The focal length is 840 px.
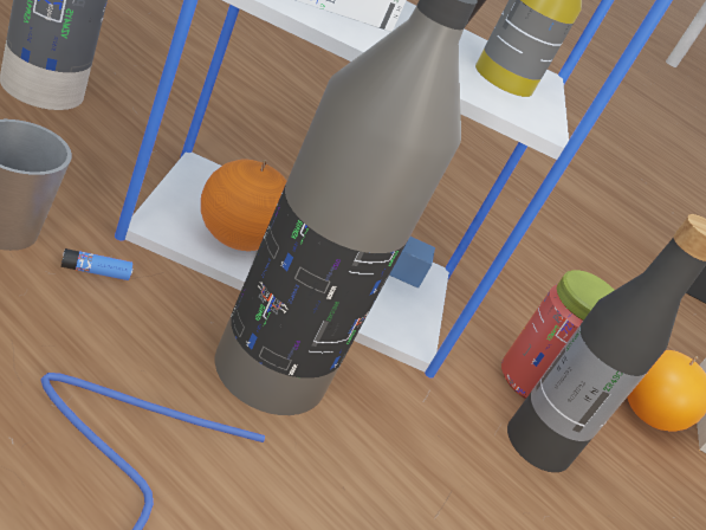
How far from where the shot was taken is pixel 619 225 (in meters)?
1.103

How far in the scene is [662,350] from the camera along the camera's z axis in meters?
0.605

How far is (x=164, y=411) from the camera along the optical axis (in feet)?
1.850

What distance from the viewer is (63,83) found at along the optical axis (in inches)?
30.80

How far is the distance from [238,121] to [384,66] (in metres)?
0.465

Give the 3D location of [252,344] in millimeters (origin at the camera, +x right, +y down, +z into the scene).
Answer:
(-69, 55, 579)

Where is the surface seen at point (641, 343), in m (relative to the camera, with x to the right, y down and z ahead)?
(0.205, 0.056, 0.594)

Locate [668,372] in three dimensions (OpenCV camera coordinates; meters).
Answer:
(0.280, 0.095, 0.741)

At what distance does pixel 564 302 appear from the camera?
0.684 meters

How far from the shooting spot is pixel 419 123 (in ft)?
1.566

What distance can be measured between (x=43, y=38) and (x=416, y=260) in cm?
38.3

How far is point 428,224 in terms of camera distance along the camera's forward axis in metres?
0.906

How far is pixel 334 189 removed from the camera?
1.645ft

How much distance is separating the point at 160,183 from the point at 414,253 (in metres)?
0.235

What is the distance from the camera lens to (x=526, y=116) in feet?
1.978
